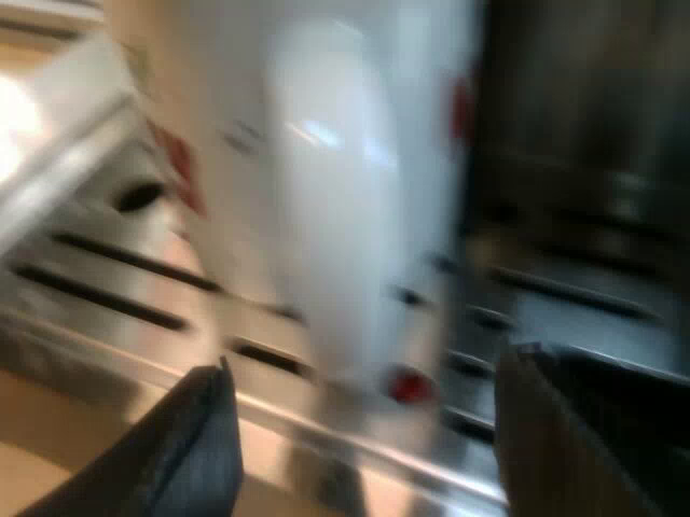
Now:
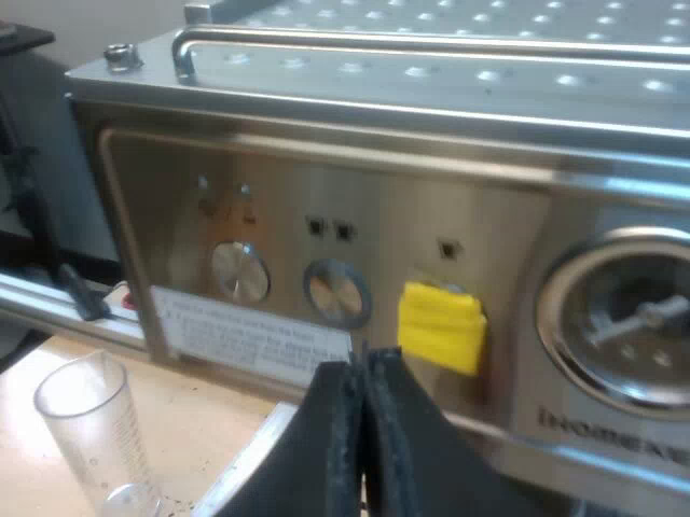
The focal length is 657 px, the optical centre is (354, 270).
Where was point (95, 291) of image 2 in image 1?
out of view
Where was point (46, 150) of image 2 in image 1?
out of view
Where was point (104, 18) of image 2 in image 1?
out of view
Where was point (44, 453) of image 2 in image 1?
out of view
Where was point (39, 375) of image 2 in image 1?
out of view
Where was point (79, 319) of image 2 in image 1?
out of view
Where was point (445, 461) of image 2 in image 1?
on the gripper
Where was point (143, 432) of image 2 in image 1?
out of view
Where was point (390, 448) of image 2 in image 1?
on the gripper
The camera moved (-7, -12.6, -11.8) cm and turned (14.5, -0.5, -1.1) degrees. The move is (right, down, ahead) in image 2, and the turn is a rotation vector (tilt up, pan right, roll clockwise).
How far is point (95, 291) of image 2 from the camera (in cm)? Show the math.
Same point in image 1: out of view, so can't triangulate
Depth ≈ 62.7 cm
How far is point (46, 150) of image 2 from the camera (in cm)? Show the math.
Same point in image 1: out of view, so can't triangulate
Depth ≈ 145.4 cm
